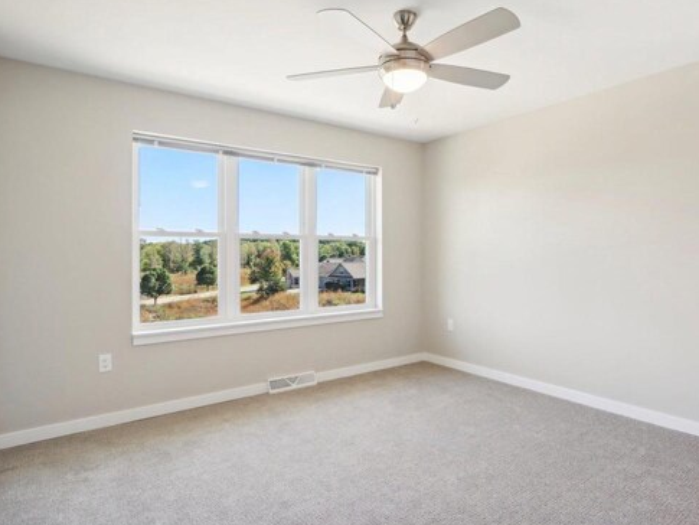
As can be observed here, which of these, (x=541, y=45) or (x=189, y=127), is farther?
(x=189, y=127)

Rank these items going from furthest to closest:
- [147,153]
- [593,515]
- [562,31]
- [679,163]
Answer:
[147,153] → [679,163] → [562,31] → [593,515]

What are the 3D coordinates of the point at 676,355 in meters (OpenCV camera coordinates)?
(2.21, 0.63, 2.97)

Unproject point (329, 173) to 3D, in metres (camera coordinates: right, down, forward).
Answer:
(-0.19, -0.87, 4.53)

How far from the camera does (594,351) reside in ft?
11.4

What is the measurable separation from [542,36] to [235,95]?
226 centimetres

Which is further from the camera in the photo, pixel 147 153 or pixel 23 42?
pixel 147 153

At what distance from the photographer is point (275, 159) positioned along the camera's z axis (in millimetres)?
4152

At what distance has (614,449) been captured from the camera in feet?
8.88

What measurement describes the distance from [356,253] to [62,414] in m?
2.72

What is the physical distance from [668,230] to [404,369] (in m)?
2.67

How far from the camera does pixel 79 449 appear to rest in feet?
9.73

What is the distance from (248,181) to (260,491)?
2.54 meters

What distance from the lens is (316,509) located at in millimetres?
2198

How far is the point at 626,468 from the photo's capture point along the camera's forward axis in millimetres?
2468

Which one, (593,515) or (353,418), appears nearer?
(593,515)

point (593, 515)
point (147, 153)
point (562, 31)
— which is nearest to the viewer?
point (593, 515)

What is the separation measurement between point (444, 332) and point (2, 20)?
4140 millimetres

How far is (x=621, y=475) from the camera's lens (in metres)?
2.39

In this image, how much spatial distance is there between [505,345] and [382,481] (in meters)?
2.17

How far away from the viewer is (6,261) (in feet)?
9.94

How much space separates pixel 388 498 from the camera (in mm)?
2272

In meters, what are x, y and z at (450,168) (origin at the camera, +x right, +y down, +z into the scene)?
(1.06, -0.98, 4.70)
